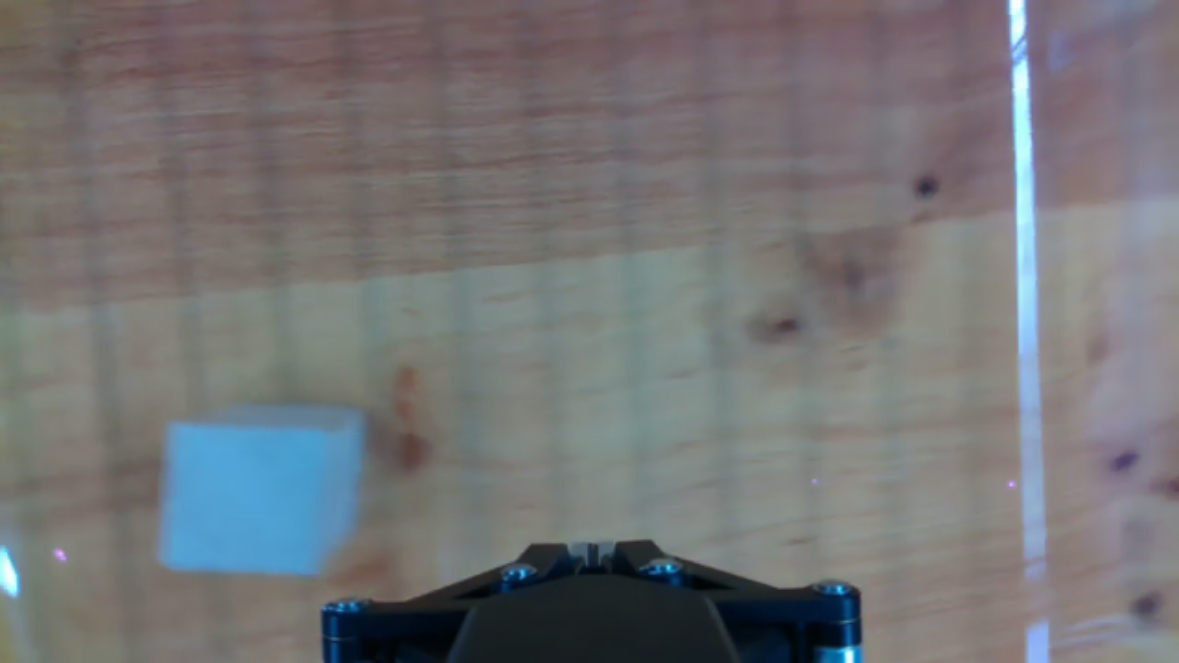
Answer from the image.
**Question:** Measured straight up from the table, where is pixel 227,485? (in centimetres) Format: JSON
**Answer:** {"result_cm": 6.2}

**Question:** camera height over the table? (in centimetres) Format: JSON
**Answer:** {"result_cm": 39.0}

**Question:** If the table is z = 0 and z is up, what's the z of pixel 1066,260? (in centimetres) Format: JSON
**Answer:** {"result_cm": 0.0}

